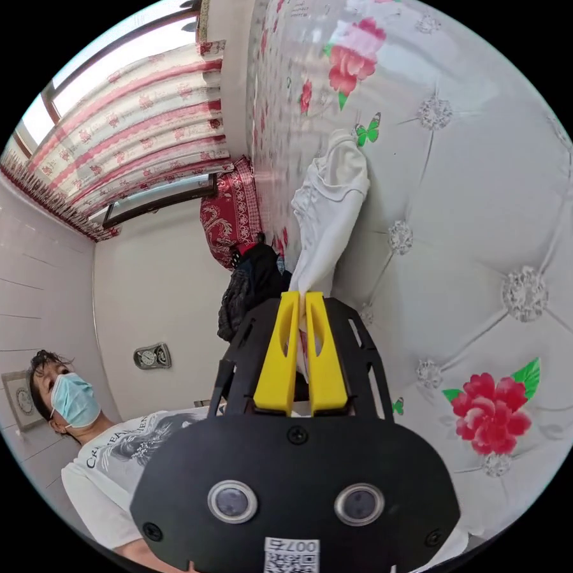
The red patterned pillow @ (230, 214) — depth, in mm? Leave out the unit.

1646

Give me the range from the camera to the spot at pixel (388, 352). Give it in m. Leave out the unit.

0.185

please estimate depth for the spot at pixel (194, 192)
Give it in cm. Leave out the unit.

156.5

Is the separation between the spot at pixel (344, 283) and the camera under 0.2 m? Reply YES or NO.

NO

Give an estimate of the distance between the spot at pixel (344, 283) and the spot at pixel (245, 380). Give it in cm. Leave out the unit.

24.7

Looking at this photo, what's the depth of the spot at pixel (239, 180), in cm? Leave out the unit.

167.3

